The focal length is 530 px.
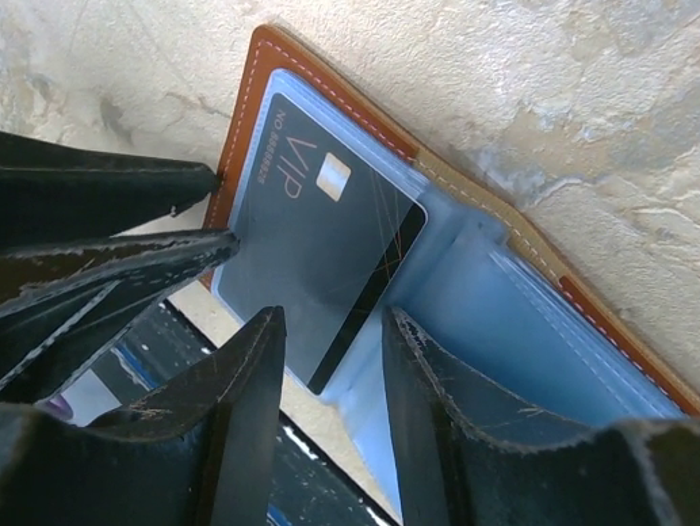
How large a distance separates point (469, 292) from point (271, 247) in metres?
0.066

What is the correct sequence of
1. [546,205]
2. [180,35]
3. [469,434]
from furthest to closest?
[180,35], [546,205], [469,434]

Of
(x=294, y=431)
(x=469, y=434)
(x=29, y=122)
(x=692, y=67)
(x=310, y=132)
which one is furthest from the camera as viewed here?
(x=29, y=122)

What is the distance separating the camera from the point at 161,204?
16.8 centimetres

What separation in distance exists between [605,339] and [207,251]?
0.105 m

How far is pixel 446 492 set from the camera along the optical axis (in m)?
0.065

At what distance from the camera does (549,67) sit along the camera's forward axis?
10.4cm

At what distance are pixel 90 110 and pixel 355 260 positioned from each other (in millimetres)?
146

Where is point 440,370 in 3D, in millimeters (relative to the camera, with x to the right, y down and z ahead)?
(16, 19, 96)

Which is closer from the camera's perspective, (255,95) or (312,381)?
(255,95)

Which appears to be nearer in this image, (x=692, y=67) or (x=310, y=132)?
(x=692, y=67)

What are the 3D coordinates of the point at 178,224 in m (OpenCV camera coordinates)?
(-0.068, -0.015, 0.207)

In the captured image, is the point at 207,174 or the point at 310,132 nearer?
the point at 310,132

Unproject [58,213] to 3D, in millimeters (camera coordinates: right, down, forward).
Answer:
(-85, -14, 152)

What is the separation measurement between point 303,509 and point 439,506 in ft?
0.607

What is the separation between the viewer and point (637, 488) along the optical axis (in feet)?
0.104

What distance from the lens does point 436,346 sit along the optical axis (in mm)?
112

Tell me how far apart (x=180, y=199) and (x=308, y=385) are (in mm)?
74

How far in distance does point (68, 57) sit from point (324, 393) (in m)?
0.168

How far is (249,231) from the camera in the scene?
0.169 metres

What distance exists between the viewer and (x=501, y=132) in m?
0.116

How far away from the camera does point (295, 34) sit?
0.138 m

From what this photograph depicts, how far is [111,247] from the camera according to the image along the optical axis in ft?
0.445
